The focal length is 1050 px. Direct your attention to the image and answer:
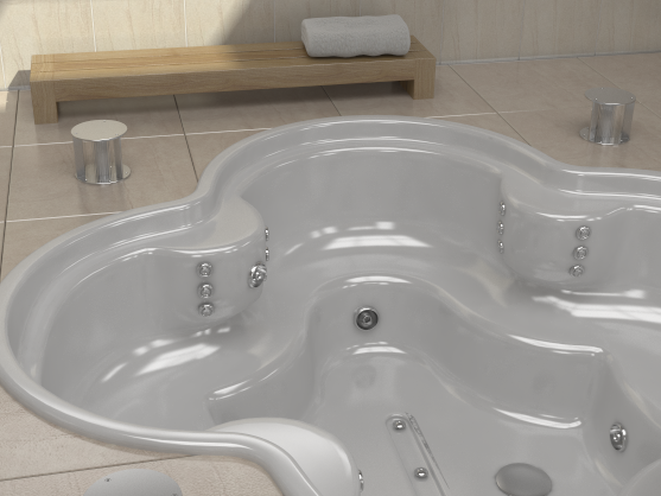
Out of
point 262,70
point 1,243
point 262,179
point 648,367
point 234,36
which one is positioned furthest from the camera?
point 234,36

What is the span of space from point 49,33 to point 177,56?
44cm

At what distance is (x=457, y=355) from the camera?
3.11 meters

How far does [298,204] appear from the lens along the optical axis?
323cm

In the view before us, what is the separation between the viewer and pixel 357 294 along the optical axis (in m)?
3.23

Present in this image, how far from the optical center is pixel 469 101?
346 centimetres

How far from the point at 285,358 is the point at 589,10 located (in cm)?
187

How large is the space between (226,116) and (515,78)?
3.46 ft

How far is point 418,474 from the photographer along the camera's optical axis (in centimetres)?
279

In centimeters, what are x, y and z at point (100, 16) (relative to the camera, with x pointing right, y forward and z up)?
(-76, 345, 76)

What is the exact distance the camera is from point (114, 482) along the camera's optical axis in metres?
1.59

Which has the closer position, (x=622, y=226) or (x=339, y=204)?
(x=622, y=226)

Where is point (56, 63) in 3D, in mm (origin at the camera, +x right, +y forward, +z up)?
(-863, 3305, 581)

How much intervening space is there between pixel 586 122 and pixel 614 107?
7.8 inches

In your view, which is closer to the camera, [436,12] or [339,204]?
[339,204]

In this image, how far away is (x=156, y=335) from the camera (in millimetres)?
2746

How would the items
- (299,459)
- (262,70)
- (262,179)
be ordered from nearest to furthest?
(299,459) → (262,179) → (262,70)

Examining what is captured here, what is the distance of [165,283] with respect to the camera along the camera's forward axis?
2.67m

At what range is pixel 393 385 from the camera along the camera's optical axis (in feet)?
10.3

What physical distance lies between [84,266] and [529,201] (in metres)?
1.21

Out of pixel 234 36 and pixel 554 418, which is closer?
pixel 554 418

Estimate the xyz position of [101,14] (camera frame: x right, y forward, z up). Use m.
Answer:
(-0.75, 3.45, 0.77)

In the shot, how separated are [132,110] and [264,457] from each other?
178 centimetres
